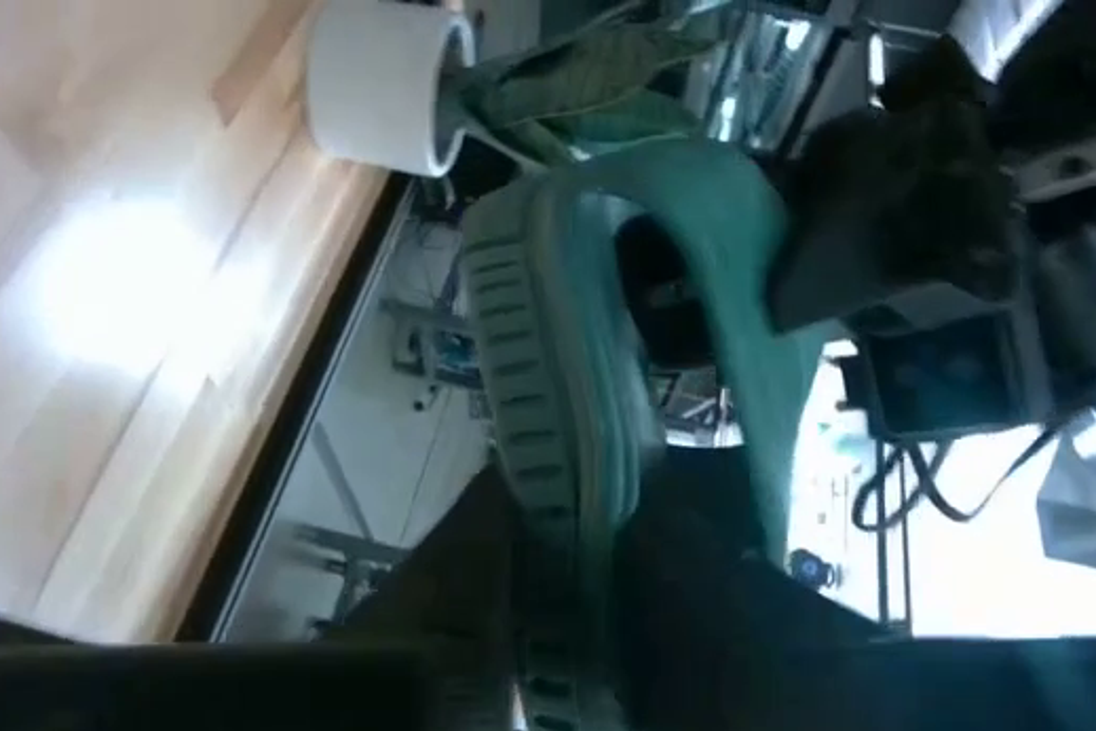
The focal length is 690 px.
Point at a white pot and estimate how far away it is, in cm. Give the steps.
Pixel: (383, 43)
Edge pixels: (308, 75), (438, 92)
Apparent size = sqrt((438 - 308)**2 + (92 - 75)**2) = 131 px
True size ~ 7.5 cm
Distance from the camera = focal length * true size / apparent size = 690 * 7.5 / 131 = 39.5 cm
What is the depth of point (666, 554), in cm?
7.9
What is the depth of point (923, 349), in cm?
23.1
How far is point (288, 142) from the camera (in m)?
0.385
